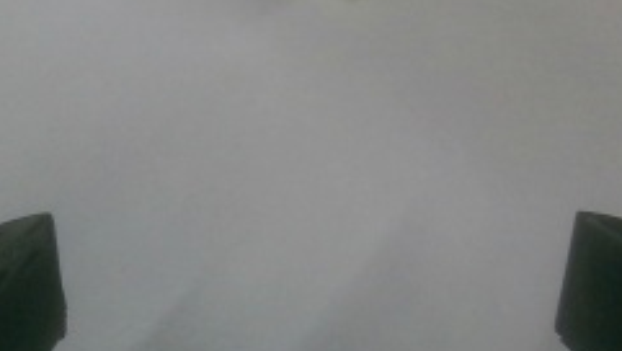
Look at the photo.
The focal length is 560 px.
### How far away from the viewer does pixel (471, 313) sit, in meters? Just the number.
0.139

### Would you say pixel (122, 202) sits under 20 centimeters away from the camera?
Yes

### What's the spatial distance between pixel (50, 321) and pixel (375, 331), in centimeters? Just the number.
7.6

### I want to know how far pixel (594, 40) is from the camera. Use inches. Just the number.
8.0

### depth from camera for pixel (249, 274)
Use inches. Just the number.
5.5

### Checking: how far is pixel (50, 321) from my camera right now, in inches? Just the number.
3.4

